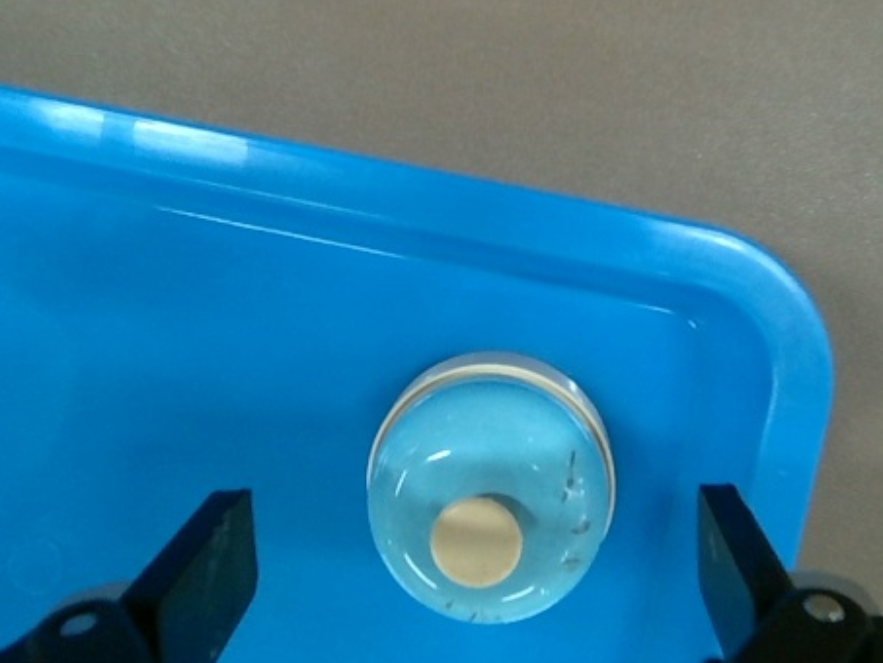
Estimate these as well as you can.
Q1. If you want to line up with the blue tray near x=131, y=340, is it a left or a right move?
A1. left

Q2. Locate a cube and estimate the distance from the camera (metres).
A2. not in the image

